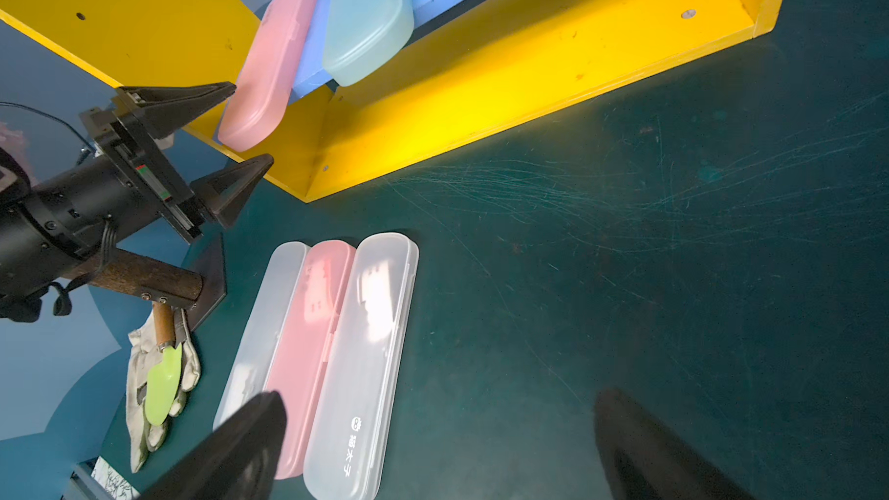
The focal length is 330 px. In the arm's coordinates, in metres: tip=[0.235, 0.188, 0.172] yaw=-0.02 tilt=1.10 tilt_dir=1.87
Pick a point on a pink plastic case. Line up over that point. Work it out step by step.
Pink plastic case: at (256, 107)
Going straight down, the gripper lands at: (564, 430)
Offset right in the image ≈ -0.182 m
Offset up in the image ≈ 0.226 m
Image right, in the arm's axes = (cos(yaw), sin(yaw)) = (cos(-0.02), sin(-0.02)) = (1.000, -0.020)
Image up, in the arm's axes = (-sin(yaw), cos(yaw)) = (0.020, 1.000)
Move = offset right * image right + offset up * image up = -0.182 * (1.000, -0.020) + 0.226 * (0.020, 1.000) = (-0.177, 0.230) m
New position = tip + move = (0.235, 0.188) + (-0.177, 0.230) = (0.058, 0.418) m
Distance to move = sqrt((-0.177)^2 + 0.230^2) = 0.290 m
Lined up to begin with (within 0.02 m)? 0.290 >= 0.02, so no
